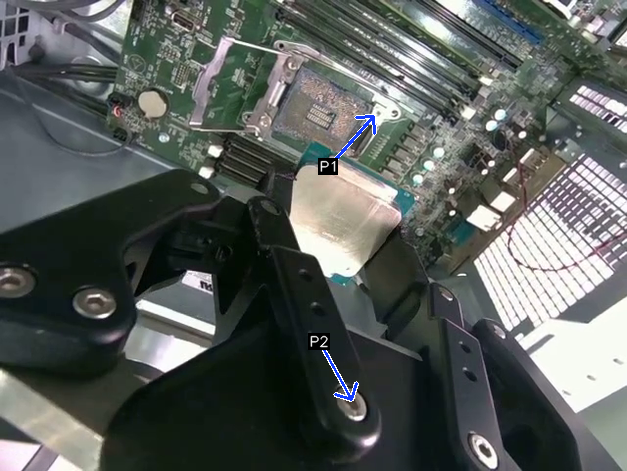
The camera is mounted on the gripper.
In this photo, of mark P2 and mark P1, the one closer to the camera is mark P2.
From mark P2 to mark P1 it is 9.9 inches.
